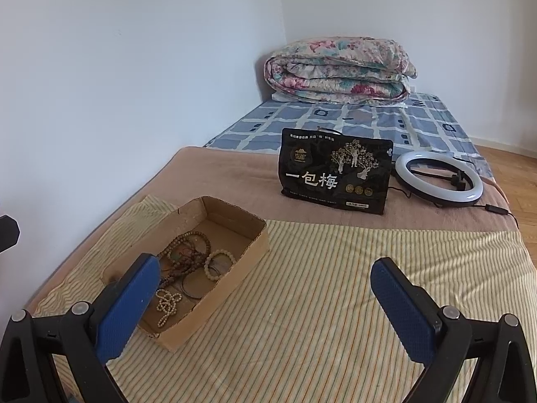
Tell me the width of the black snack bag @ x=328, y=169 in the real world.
14.9 centimetres
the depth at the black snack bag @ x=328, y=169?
50.8 centimetres
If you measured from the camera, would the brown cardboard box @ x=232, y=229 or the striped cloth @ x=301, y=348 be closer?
The striped cloth
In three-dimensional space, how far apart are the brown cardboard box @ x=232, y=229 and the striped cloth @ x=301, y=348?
26.3 centimetres
